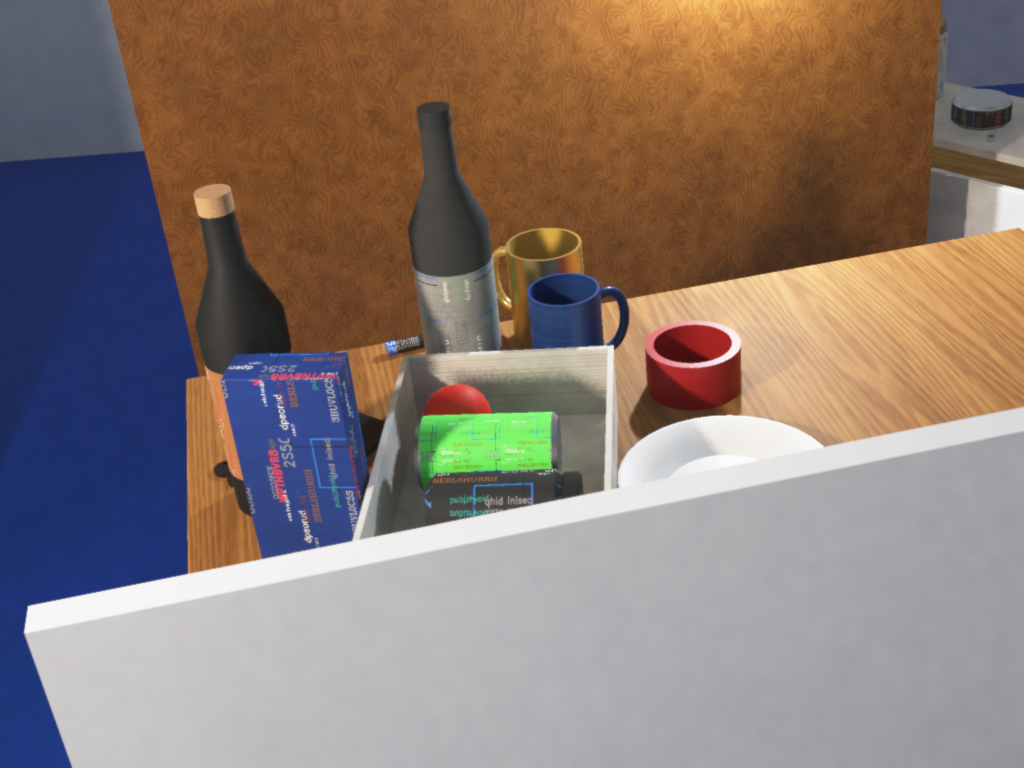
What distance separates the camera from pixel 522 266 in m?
1.401

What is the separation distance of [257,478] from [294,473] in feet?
0.107

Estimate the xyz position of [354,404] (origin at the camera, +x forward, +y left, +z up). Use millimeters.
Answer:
(1128, 128, -17)

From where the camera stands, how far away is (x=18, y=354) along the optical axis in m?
3.539

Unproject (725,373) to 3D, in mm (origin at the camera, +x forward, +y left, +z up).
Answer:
(1319, -203, 10)

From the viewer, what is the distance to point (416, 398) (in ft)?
4.404

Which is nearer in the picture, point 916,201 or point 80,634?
point 80,634

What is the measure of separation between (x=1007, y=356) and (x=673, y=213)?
21.00 inches

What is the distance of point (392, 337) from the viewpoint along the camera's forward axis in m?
1.779

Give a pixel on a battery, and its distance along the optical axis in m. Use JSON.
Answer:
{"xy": [404, 345], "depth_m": 1.475}

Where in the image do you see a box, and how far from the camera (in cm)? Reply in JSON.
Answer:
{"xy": [298, 447], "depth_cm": 111.4}

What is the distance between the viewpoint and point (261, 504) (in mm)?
1150

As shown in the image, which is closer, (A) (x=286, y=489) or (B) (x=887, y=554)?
(B) (x=887, y=554)

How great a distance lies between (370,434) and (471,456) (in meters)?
0.190

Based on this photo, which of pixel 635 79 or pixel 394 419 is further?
pixel 635 79

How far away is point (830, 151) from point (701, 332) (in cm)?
51.6

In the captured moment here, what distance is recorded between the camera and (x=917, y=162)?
5.941 feet

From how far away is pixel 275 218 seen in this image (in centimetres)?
166.8

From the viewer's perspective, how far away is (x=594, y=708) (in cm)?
73.5
